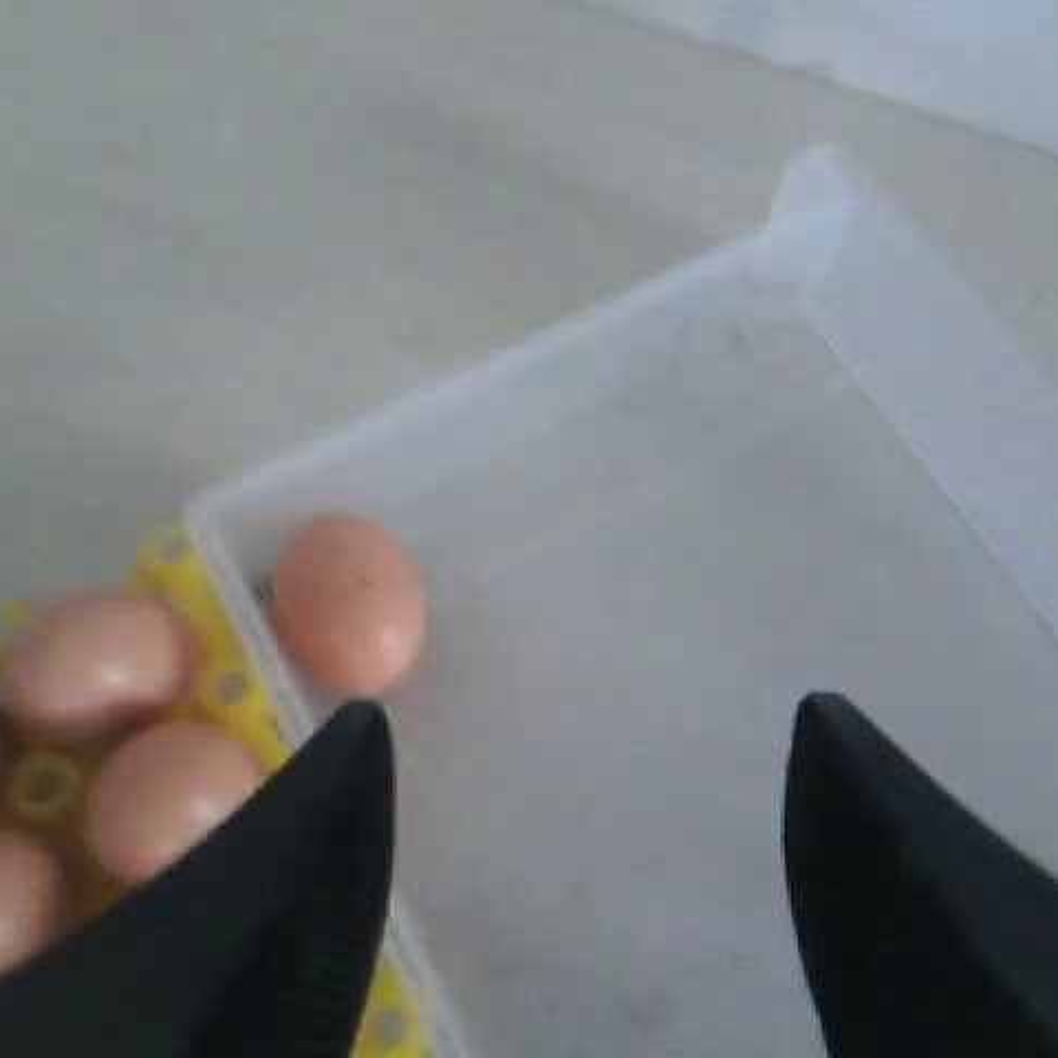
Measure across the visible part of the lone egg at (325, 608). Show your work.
Real size ~ 4.4 cm
Endpoints: (270, 608), (426, 608)
Size in the image = 426 - 270 = 156 px
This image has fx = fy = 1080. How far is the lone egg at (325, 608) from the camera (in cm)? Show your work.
Depth = focal length * real size / size in the image = 1080 * 4.4 / 156 = 30.5 cm
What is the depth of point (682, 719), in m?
0.346
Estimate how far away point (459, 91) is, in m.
0.464
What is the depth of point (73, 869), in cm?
26.5
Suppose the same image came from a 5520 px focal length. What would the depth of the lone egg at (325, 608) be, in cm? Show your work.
Depth = focal length * real size / size in the image = 5520 * 4.4 / 156 = 155.7 cm
